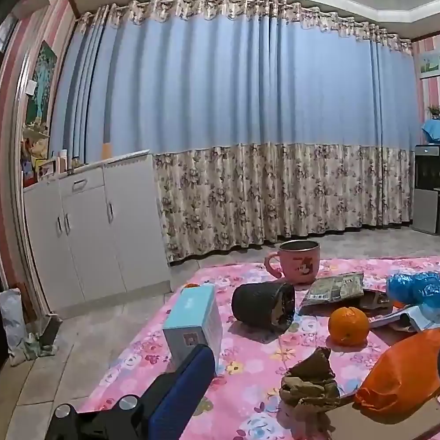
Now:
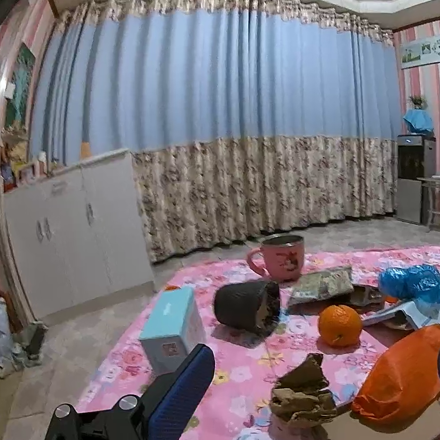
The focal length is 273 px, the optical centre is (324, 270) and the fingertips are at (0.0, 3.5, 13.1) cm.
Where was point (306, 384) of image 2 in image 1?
[314, 376]
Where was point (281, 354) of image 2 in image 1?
[292, 350]
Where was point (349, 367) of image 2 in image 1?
[355, 364]
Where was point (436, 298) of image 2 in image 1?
[439, 303]
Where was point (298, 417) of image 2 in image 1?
[305, 402]
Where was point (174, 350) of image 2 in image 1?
[195, 340]
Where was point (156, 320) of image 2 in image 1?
[178, 314]
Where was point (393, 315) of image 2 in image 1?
[398, 318]
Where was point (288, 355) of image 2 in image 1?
[299, 351]
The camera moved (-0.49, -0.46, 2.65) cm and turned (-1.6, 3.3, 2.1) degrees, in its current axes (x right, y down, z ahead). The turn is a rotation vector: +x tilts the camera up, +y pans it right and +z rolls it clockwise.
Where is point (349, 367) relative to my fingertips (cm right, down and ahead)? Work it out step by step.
In image 1: (355, 364)
Lens distortion: too large to triangulate
Depth: about 27.4 cm
Right of the camera: about 2.6 cm
Down from the camera: about 10.2 cm
From the fingertips = (right, down, depth) - fingertips = (2.6, 10.2, 27.4) - (0.0, 3.5, 13.1) = (2.6, 6.7, 14.3) cm
If I closed now, would that point be between the fingertips? no
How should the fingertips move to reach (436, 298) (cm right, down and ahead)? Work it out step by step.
In image 1: (439, 303)
Lens distortion: too large to triangulate
Depth: about 30.8 cm
Right of the camera: about 13.5 cm
Down from the camera: about 3.4 cm
From the fingertips = (right, down, depth) - fingertips = (13.5, 3.4, 30.8) - (0.0, 3.5, 13.1) = (13.5, -0.1, 17.7) cm
If I closed now, would that point be between the fingertips? no
